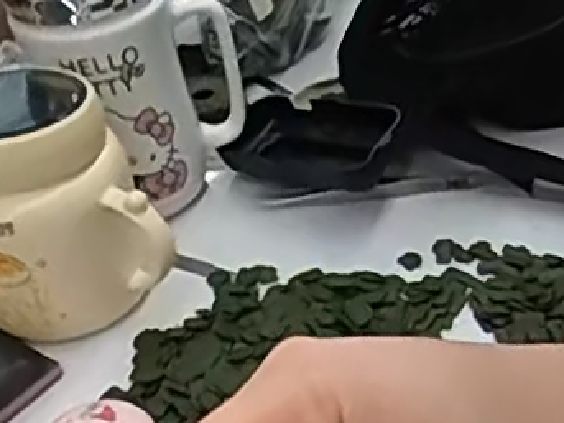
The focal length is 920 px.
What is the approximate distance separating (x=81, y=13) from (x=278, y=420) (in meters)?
0.30

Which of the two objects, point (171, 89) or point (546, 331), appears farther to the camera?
point (171, 89)

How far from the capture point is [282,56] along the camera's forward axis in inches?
23.87

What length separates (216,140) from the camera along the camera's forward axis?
1.702ft

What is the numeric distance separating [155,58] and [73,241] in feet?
0.34

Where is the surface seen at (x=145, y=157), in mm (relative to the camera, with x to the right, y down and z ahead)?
(-69, -27, 479)

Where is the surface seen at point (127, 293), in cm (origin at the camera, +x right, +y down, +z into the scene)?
(-7.2, 3.9, 43.8)

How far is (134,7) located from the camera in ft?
1.49

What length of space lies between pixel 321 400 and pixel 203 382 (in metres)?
0.22

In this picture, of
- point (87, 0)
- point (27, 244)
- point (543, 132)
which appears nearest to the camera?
point (27, 244)

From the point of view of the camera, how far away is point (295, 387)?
0.19 m

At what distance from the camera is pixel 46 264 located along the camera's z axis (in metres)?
0.41

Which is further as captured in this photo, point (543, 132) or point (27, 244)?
point (543, 132)

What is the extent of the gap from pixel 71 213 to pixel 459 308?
180 millimetres

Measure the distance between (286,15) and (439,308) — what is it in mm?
261

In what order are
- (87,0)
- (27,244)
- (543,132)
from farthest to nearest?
1. (543,132)
2. (87,0)
3. (27,244)

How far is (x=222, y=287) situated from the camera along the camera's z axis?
18.09 inches

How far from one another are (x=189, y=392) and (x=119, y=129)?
142mm

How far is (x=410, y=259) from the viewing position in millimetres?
458

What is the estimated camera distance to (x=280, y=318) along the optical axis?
430 millimetres

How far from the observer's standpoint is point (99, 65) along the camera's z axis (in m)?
0.45

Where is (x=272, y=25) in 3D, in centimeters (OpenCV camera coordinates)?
(-0.6, -12.1, 62.5)

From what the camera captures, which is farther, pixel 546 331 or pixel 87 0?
pixel 87 0
